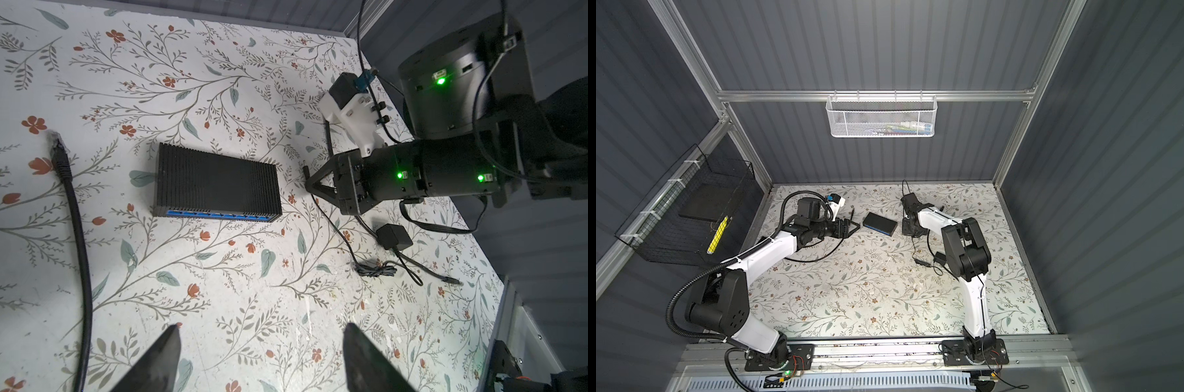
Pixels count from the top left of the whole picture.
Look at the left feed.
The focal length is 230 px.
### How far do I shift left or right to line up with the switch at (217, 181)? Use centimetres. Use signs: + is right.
-4.5

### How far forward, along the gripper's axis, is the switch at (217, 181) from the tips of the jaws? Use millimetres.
175

